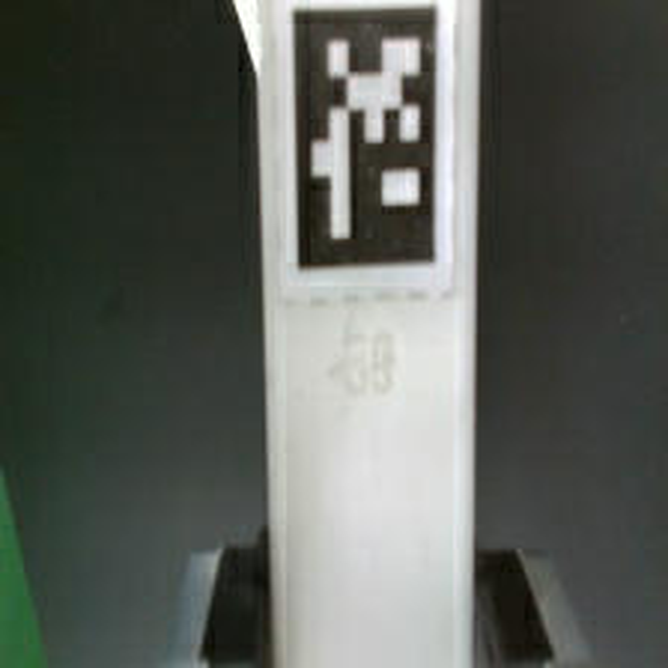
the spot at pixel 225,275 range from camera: 20.5cm
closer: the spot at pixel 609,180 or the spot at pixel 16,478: the spot at pixel 609,180
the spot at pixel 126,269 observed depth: 23.6cm
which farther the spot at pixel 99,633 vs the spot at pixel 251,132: the spot at pixel 99,633
